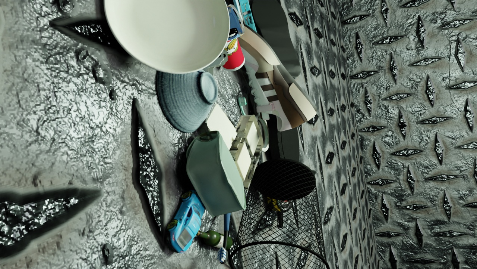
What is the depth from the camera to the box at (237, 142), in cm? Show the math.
Edges: (216, 104), (248, 188)
Actual size across the view ~ 18.2 cm
Size in pixels = sqrt((248 - 216)**2 + (188 - 104)**2) = 90 px
Focal length ~ 340 px
Distance = focal length * actual size / size in pixels = 340 * 18.2 / 90 = 68.8 cm
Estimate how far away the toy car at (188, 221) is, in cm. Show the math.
Edges: (198, 196), (173, 248)
Actual size across the view ~ 9.0 cm
Size in pixels = sqrt((198 - 173)**2 + (248 - 196)**2) = 58 px
Distance = focal length * actual size / size in pixels = 340 * 9.0 / 58 = 52.8 cm
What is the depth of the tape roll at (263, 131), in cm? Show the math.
Edges: (260, 116), (265, 152)
Actual size across the view ~ 9.2 cm
Size in pixels = sqrt((265 - 260)**2 + (152 - 116)**2) = 36 px
Distance = focal length * actual size / size in pixels = 340 * 9.2 / 36 = 86.9 cm
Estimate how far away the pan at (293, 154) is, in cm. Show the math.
Edges: (281, 132), (281, 227)
Actual size across the view ~ 26.5 cm
Size in pixels = 227 - 132 = 95 px
Distance = focal length * actual size / size in pixels = 340 * 26.5 / 95 = 94.8 cm
